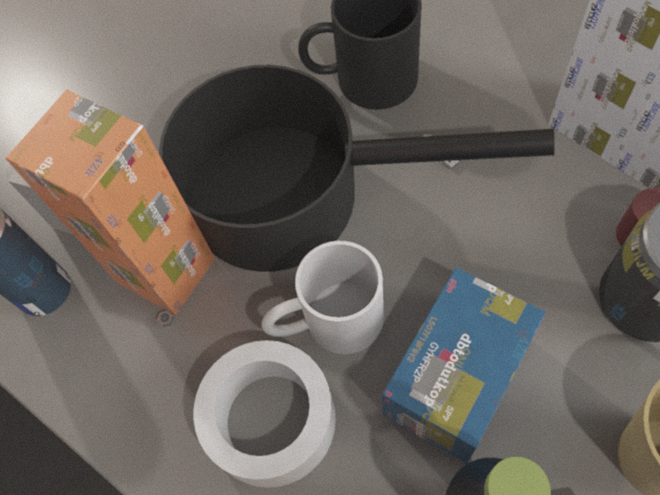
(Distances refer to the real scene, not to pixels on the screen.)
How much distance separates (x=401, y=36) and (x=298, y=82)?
104 mm

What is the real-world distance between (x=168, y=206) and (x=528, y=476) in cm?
34.0

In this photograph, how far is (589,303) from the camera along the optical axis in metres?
0.621

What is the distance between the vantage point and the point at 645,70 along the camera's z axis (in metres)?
0.567

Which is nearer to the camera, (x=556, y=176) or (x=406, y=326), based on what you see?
(x=406, y=326)

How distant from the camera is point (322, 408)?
55.2 centimetres

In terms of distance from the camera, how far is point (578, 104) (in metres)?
0.653

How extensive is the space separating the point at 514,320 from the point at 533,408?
90 millimetres

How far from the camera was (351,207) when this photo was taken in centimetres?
67.1

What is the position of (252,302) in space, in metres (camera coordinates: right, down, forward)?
(-0.071, 0.051, 0.649)

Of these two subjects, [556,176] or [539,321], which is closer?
[539,321]

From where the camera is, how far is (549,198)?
0.671 meters

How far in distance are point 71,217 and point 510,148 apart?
1.134 feet

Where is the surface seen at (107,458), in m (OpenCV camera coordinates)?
(-0.189, 0.179, 0.597)

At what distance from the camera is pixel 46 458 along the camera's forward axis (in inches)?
50.03

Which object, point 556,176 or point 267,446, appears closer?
point 267,446

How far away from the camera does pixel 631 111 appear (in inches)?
24.07
